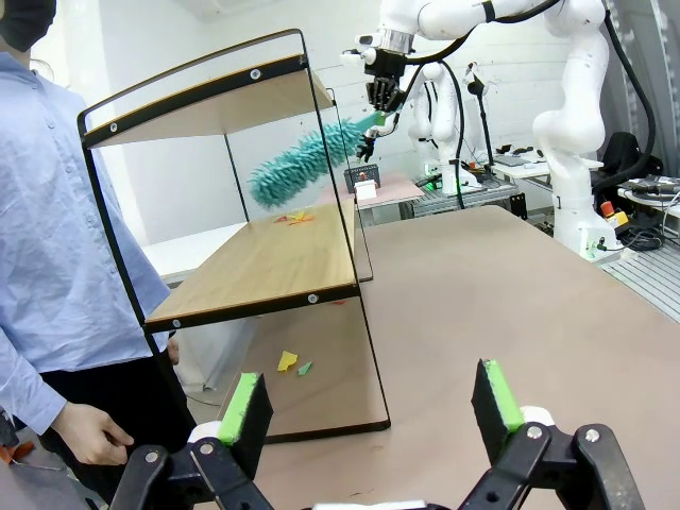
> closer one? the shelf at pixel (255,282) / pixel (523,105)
the shelf at pixel (255,282)
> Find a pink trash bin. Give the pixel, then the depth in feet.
I can't tell, because I don't see any pink trash bin.
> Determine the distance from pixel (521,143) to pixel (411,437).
12 ft
